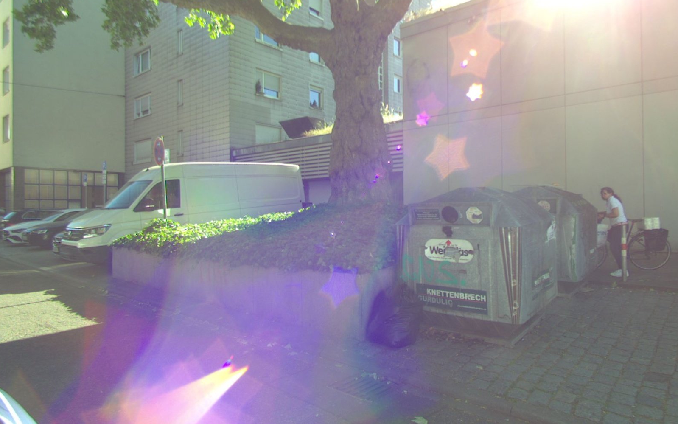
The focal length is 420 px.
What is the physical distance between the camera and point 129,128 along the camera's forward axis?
1103 inches

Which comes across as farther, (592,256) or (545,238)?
(592,256)

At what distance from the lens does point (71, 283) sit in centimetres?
930

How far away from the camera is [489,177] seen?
12154 mm

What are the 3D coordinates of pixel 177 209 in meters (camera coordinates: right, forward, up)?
(-4.08, 10.80, 0.06)

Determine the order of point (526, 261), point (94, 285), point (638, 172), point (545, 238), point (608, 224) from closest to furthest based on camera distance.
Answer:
point (526, 261) → point (545, 238) → point (608, 224) → point (94, 285) → point (638, 172)

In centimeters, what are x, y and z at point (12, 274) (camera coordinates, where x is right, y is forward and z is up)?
(-797, 1057, -148)

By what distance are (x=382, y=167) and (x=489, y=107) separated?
4606 mm

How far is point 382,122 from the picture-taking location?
383 inches

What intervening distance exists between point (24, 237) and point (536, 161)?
1738cm

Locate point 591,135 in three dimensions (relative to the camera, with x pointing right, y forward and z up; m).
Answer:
(6.33, 10.42, 1.86)

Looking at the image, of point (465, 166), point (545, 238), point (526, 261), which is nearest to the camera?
point (526, 261)

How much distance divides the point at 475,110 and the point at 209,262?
9.13 meters

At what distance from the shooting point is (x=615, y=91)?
397 inches

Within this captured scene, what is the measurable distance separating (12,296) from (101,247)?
2021 millimetres

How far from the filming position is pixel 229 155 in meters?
20.6

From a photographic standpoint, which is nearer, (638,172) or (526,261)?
(526,261)

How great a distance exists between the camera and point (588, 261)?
20.3 ft

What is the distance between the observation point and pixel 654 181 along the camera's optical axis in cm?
956

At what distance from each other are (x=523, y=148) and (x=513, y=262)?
27.7 feet

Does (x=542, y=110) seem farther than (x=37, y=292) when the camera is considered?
Yes

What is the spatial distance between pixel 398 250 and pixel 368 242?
47 cm

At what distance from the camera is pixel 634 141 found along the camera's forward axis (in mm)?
9841
